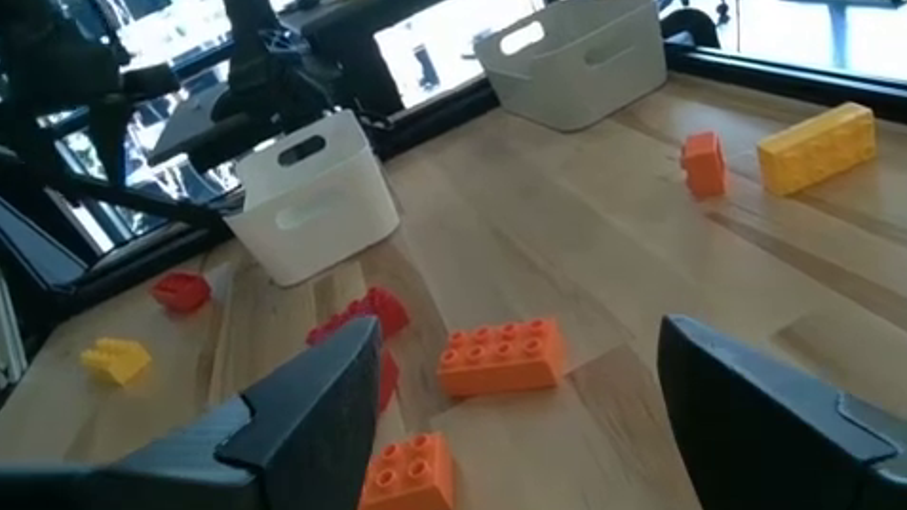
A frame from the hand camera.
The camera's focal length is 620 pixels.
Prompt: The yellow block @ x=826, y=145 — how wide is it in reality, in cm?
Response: Probably around 3.7 cm.

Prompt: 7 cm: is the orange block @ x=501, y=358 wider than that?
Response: No.

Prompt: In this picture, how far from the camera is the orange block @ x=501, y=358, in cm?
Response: Approximately 32.2 cm.

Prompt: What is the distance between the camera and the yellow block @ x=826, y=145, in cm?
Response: Its depth is about 36.6 cm.

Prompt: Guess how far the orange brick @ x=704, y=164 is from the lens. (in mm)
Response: Roughly 404 mm from the viewpoint.

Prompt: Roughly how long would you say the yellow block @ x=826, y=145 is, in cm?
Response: I'd say 6.9 cm.

